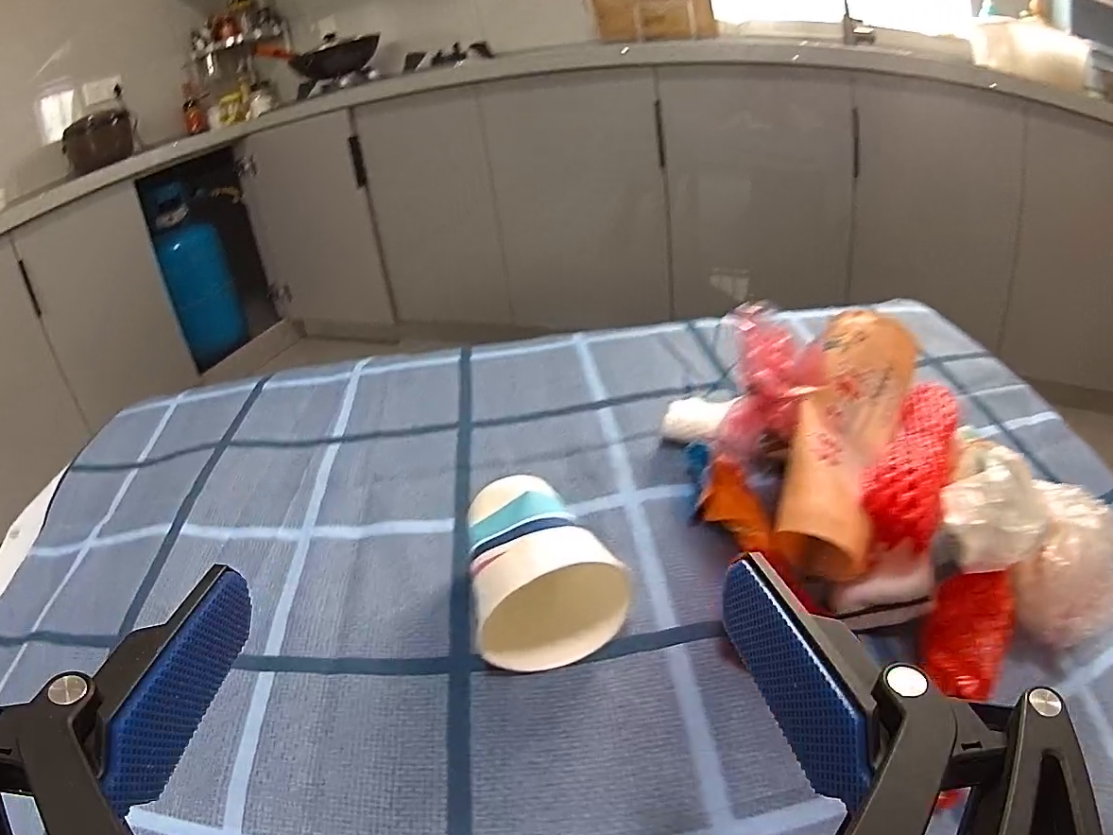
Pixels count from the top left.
Quick check: is the paper cup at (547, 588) narrow enough for fingers that open to 20 centimeters? Return a boolean. Answer: true
To get the brown paper bag at (847, 417) to the horizontal middle of the wrist-camera image, which way does it need to be moved sideways? Answer: left
The brown paper bag at (847, 417) is fixed in place; which horizontal direction should the paper cup be shifted to reach it? Answer: right
The brown paper bag at (847, 417) is the goal: which vertical direction on screen gets the paper cup there? Answer: up
